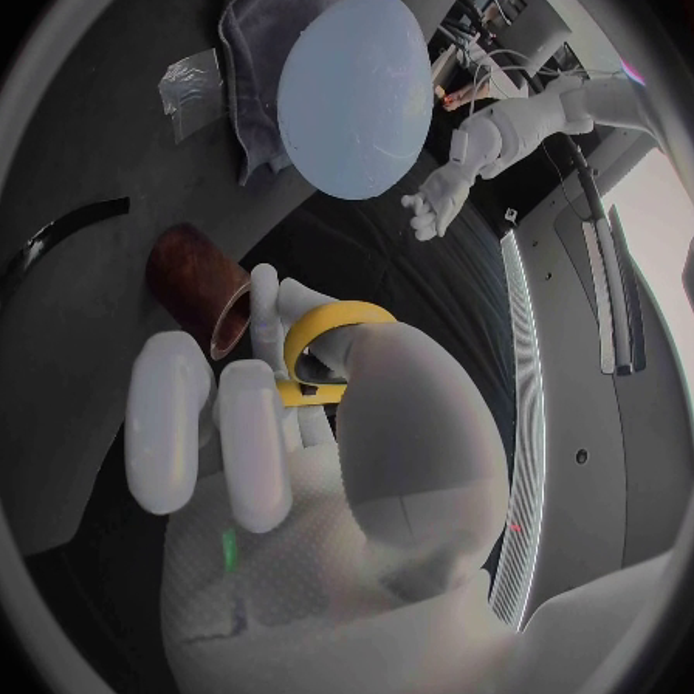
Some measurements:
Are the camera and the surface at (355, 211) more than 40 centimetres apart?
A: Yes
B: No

A

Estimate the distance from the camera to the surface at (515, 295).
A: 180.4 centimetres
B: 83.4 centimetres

A

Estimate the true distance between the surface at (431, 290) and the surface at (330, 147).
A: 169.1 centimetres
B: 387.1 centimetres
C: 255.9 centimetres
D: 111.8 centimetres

D

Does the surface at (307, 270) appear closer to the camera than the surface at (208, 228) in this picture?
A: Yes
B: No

B

